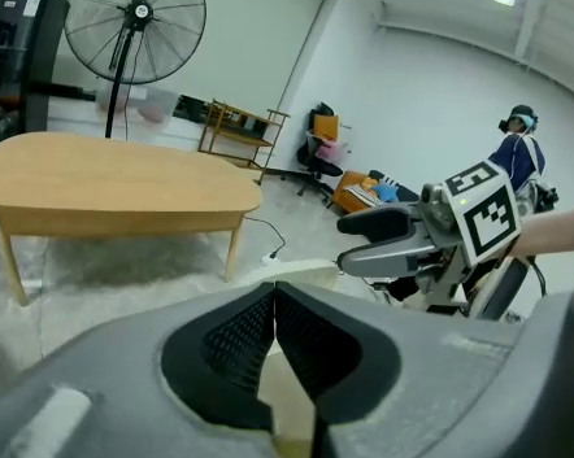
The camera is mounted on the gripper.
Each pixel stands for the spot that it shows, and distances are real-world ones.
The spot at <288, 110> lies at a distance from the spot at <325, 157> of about 2.3 feet.
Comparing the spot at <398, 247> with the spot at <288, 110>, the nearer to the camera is the spot at <398, 247>.
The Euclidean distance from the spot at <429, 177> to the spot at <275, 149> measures 6.3 feet.
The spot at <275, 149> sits 7.5 feet from the camera.
